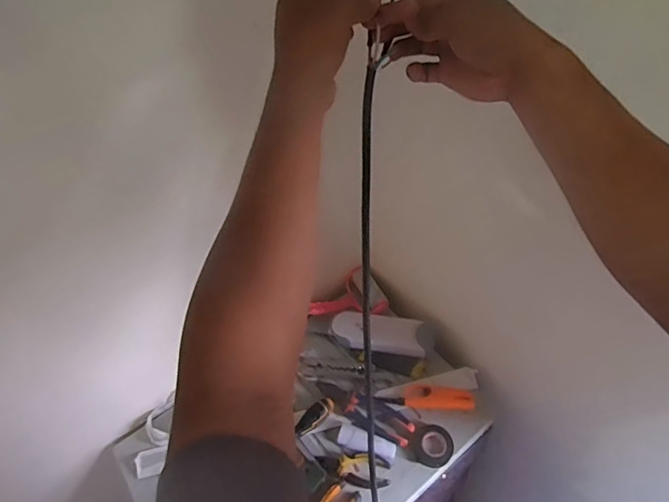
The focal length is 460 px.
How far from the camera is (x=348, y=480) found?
77.5 centimetres

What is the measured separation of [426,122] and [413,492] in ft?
2.250

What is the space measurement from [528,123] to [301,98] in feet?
0.653

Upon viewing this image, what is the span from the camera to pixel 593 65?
558 mm

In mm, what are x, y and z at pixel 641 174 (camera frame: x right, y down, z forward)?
(234, -58, 353)

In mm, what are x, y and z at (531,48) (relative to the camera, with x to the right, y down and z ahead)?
(161, -166, 380)

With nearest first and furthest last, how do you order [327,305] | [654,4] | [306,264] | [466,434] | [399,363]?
[306,264]
[654,4]
[466,434]
[399,363]
[327,305]

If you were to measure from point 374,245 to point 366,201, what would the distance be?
1.669ft

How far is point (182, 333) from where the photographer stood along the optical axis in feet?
1.121

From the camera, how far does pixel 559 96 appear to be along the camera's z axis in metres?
0.373

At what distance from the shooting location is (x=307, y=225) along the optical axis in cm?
38.1

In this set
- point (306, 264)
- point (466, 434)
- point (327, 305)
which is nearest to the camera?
point (306, 264)

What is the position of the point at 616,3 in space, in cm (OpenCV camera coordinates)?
(31.5, -27.6, 51.7)

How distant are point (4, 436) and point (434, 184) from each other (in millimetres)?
877

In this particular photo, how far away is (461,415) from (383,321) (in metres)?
0.222

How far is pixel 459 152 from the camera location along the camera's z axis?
94.8cm

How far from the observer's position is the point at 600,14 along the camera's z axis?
533 millimetres

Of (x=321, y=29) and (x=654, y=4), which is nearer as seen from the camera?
(x=321, y=29)

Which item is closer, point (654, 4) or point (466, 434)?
point (654, 4)

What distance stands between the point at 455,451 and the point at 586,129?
24.99 inches

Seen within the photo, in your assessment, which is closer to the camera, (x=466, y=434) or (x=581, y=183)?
(x=581, y=183)

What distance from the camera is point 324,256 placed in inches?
39.28

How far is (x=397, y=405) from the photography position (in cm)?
86.7
